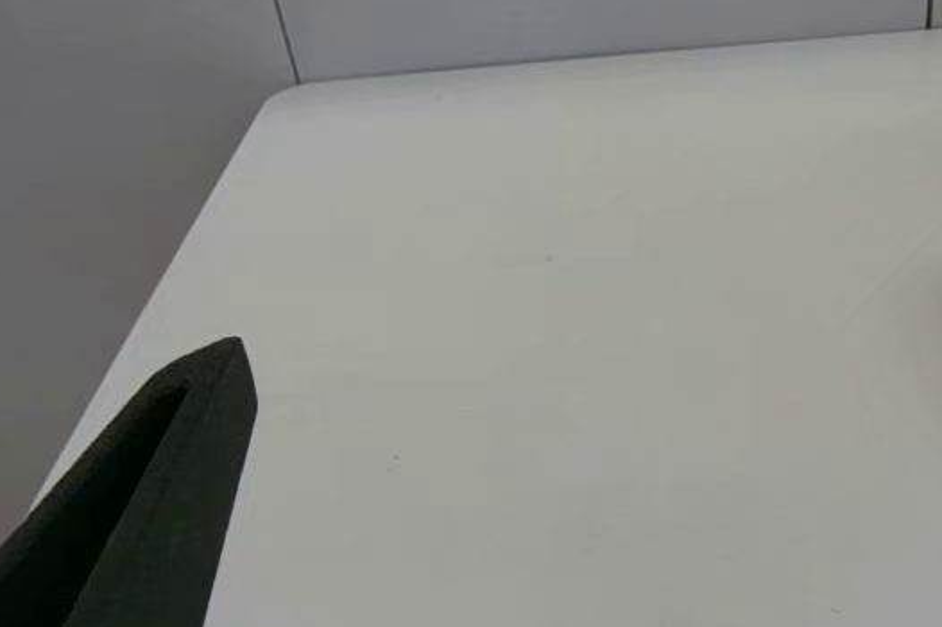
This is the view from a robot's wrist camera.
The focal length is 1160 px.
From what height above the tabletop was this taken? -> The camera is at 29.4 centimetres.
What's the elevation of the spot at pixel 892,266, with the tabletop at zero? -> It's 0.0 centimetres up.
